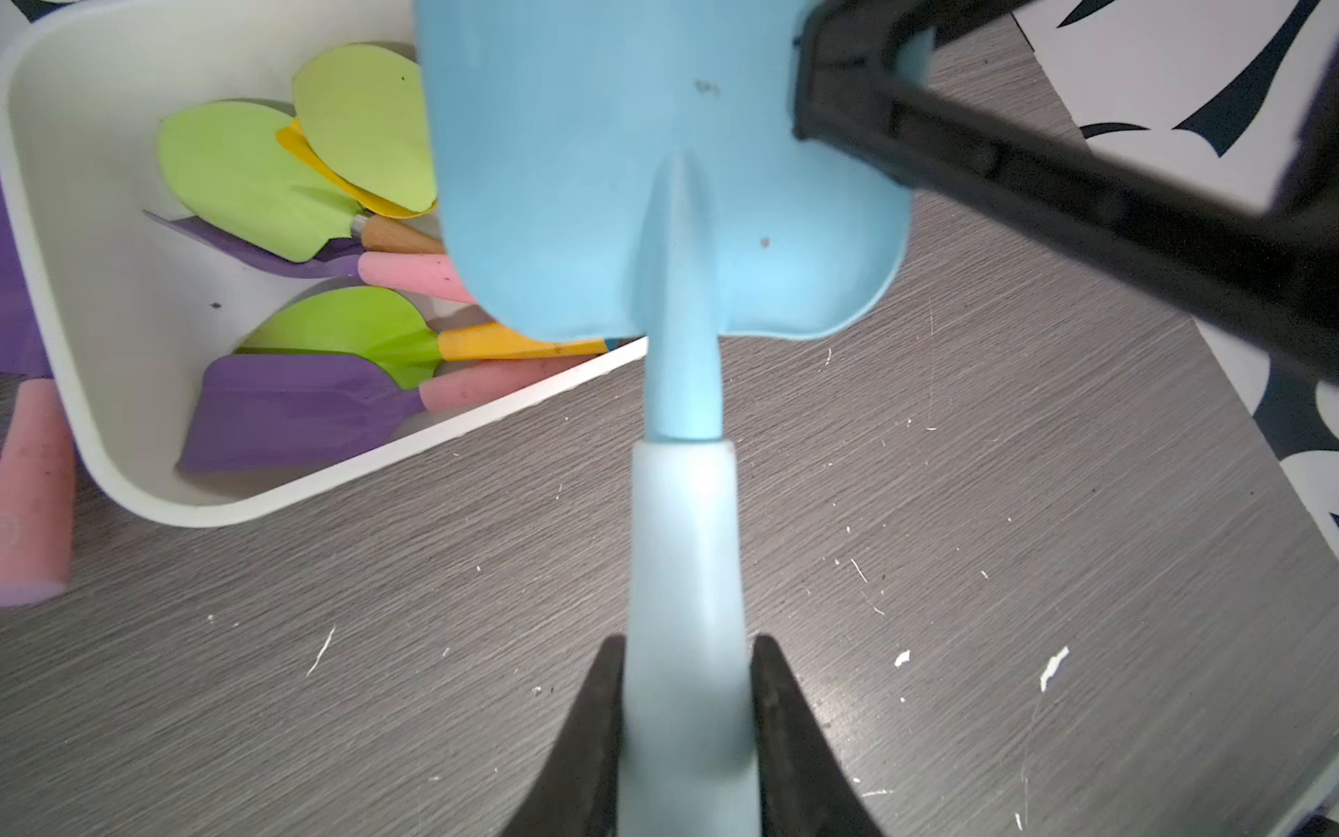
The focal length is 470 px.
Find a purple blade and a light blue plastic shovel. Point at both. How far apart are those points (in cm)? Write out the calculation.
Purple blade: pixel (281, 408), depth ≈ 24.3 cm
Light blue plastic shovel: pixel (644, 210), depth ≈ 9.0 cm
Gap in the image plane ≈ 20.5 cm
Depth gap = 24.3 − 9.0 = 15.3 cm
Straight-line distance = √(gap in the image plane² + depth gap²) = √(20.5² + 15.3²) = 25.6 cm
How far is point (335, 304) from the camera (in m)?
0.256
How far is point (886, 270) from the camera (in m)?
0.096
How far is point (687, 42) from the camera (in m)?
0.084
